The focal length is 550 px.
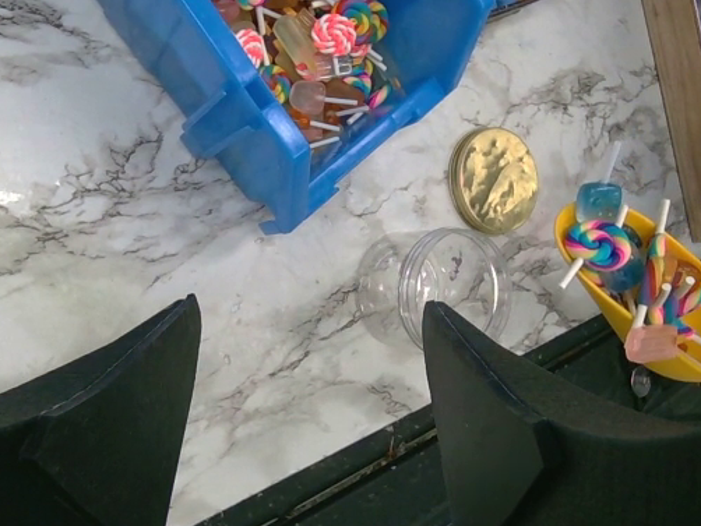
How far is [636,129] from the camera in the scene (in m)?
0.53

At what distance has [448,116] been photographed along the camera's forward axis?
1.364 ft

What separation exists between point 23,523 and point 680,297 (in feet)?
0.89

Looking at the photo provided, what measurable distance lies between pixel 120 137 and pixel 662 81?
0.52 metres

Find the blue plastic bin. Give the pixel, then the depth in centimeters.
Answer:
(233, 112), 23.6 centimeters

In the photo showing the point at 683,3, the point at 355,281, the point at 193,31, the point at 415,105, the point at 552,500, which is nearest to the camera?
the point at 552,500

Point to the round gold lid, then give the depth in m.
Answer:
(496,179), 0.425 m

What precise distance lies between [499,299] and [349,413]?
155mm

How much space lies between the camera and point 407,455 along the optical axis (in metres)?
0.40

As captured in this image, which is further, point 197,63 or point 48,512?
point 197,63

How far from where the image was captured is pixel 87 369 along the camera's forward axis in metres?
0.09

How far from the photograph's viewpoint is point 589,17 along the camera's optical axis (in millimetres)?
500

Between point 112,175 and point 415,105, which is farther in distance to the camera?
point 415,105

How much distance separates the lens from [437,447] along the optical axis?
0.41 metres

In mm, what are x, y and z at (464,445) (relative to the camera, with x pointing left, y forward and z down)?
(-21, 104, 34)

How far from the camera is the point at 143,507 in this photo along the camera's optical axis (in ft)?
0.34

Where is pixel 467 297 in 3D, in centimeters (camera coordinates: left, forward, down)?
(-8.9, 42.5, 2.7)

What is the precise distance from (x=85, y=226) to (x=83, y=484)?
0.24 metres

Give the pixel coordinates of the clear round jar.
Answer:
(436,295)

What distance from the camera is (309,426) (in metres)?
0.36
